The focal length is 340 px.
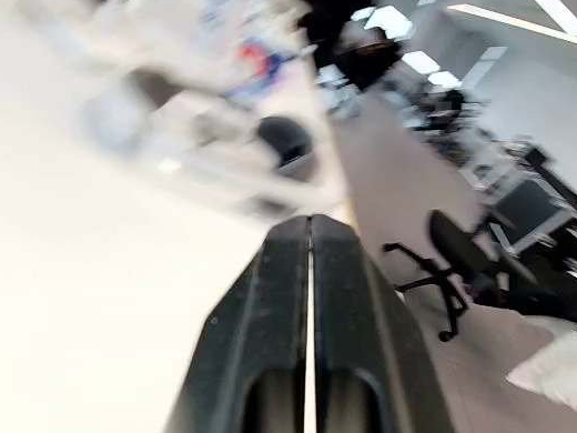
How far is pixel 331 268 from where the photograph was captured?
0.07 meters

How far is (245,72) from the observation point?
0.64m

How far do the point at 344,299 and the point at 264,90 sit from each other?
25.68 inches

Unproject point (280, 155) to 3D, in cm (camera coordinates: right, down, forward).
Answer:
(-1.2, -9.4, 52.0)

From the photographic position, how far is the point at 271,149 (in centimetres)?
51.6

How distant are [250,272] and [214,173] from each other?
0.31 metres

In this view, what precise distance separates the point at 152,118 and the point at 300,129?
206 millimetres

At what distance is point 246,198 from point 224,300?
0.32 meters

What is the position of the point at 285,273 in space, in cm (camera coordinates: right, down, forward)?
(-0.1, 1.2, 6.8)

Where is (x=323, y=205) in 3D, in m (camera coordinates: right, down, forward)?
(0.045, -0.014, 0.425)

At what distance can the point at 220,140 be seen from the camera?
1.562 feet

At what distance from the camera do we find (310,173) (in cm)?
41.9

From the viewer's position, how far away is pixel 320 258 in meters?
0.07

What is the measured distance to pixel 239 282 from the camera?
67mm

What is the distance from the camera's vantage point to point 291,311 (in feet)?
0.20

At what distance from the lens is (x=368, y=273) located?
0.07 m

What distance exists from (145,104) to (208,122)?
0.10 meters
